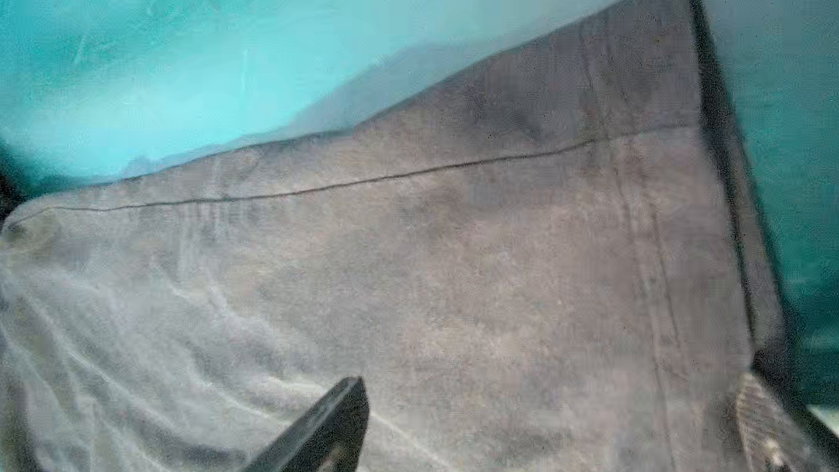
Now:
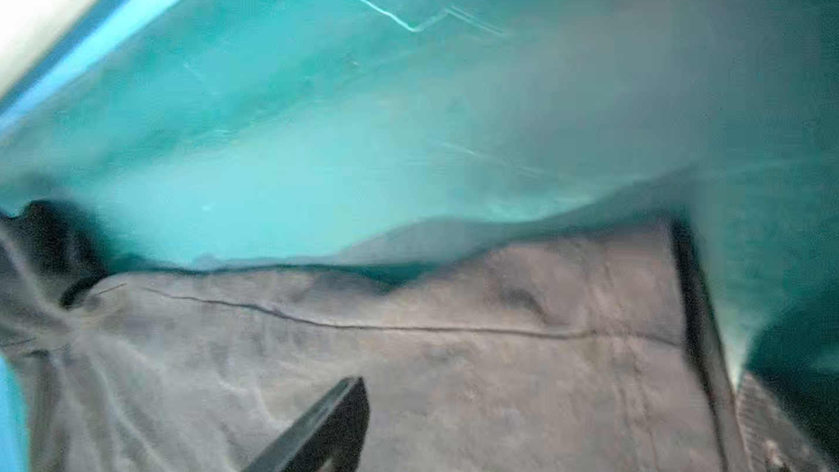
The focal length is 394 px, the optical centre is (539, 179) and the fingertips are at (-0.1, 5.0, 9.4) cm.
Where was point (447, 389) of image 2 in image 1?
[428, 244]
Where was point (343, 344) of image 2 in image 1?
[304, 211]
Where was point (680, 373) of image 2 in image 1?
[693, 163]
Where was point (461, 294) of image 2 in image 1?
[434, 119]
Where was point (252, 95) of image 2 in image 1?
out of view
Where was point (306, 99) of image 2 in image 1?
out of view
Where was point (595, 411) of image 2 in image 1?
[595, 233]
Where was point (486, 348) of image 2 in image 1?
[468, 186]
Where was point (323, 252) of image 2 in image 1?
[272, 125]
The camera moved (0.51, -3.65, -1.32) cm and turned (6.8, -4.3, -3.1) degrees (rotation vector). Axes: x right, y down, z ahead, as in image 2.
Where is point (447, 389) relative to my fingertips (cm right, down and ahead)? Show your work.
Same point in image 1: (428, 244)
Lens distortion: small, but non-square pixels can throw off triangulation
Estimated depth ≈ 14.2 cm
Right of the camera ≈ -3.3 cm
Down from the camera ≈ 7.1 cm
From the fingertips = (right, down, depth) - fingertips = (-3.3, 7.1, 14.2) - (-0.1, 5.0, 9.4) = (-3.2, 2.1, 4.8) cm
Is that point where the fingertips would close? no
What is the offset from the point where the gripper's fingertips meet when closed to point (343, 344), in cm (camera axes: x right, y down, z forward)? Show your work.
Same point in image 1: (304, 211)
Lens distortion: small, but non-square pixels can throw off triangulation
Estimated depth ≈ 16.7 cm
Right of the camera ≈ -8.3 cm
Down from the camera ≈ 6.5 cm
From the fingertips = (right, down, depth) - fingertips = (-8.3, 6.5, 16.7) - (-0.1, 5.0, 9.4) = (-8.2, 1.5, 7.3) cm
Is that point where the fingertips would close? no
